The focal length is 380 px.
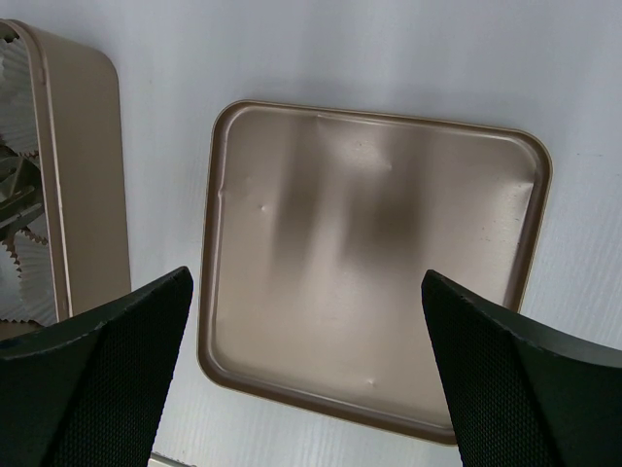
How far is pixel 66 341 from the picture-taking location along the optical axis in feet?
0.260

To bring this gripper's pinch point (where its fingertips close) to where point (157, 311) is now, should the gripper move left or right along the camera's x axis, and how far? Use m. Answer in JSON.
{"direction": "left", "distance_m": 0.045}

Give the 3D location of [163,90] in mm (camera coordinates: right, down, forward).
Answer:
(-94, -89, 238)

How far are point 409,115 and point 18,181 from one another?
24.2cm

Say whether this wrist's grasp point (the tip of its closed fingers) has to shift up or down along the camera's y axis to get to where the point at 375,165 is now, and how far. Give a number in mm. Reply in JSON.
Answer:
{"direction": "up", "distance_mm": 56}

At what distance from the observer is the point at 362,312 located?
0.233m

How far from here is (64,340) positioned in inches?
3.15

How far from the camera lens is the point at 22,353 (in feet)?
0.224

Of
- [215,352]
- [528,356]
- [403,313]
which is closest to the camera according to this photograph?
[528,356]

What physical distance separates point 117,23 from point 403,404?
300 mm

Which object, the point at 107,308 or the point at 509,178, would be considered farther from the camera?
the point at 509,178

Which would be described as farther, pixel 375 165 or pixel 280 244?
pixel 280 244

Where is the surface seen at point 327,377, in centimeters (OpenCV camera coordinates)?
(0.9, 9.3, 24.6)

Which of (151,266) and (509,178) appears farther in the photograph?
(151,266)

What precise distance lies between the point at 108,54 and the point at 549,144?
26.7 cm

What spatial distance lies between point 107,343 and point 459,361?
97 millimetres

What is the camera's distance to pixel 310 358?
0.247 meters

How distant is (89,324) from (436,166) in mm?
179

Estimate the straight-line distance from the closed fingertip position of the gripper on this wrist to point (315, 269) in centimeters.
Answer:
8.6

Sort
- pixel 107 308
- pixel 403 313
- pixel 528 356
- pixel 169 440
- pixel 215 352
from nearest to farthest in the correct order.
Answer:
pixel 528 356 < pixel 107 308 < pixel 403 313 < pixel 215 352 < pixel 169 440

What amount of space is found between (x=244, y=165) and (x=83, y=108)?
9.7 centimetres

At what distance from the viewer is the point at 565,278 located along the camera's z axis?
20.5 centimetres

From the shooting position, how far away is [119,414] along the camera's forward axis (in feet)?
0.312

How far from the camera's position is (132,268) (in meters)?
0.266

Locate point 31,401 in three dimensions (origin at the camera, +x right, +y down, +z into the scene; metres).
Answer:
(-0.049, 0.029, 0.066)

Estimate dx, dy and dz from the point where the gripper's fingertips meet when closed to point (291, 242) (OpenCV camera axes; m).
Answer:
(-0.011, -0.012, 0.086)

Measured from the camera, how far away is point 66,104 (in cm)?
20.6
